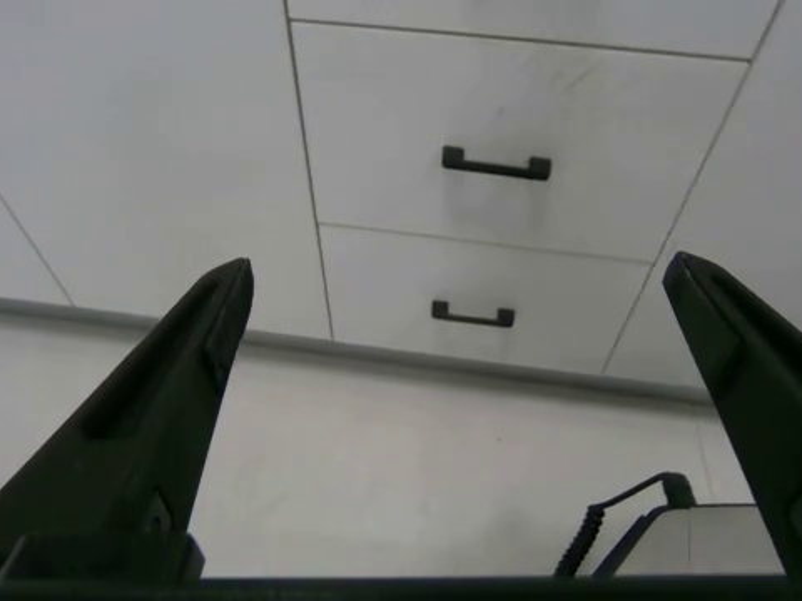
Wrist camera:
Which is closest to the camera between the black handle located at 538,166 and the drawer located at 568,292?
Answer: the black handle
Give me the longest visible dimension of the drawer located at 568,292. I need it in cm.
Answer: around 36.4 centimetres
